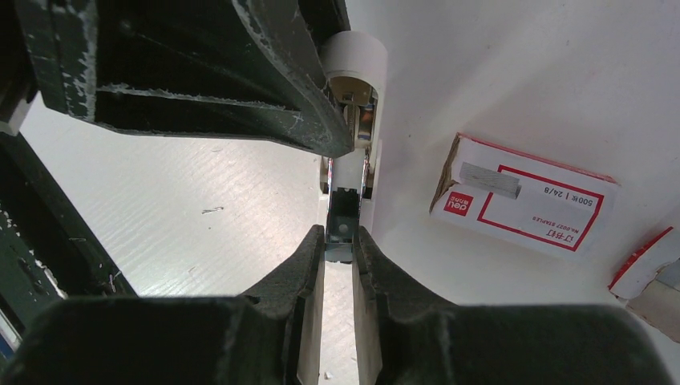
- Does the gap between the lens and the spot at [167, 335] exceed 6cm? Return a boolean.
- false
- Camera-to-spot at [542, 196] range? Answer in a sentence.
- Along the camera's viewing axis, the spot at [542, 196] is 14.1cm out.
- Tell me if the spot at [661, 178] is beyond 6cm from the camera. Return a boolean.
- true
- I need to know which of the spot at [492, 166] and the spot at [204, 238] is farther from the camera. Answer in a sentence.
- For the spot at [492, 166] versus the spot at [204, 238], the deeper object is the spot at [204, 238].
- How far are the spot at [594, 164] and the spot at [467, 187] from each other? Answer in a sentence.
- The distance of the spot at [594, 164] from the spot at [467, 187] is about 6.0cm.
- Guess how far the spot at [467, 187] is from the lens. Answer in a sentence.
- The spot at [467, 187] appears at a camera distance of 14.6cm.
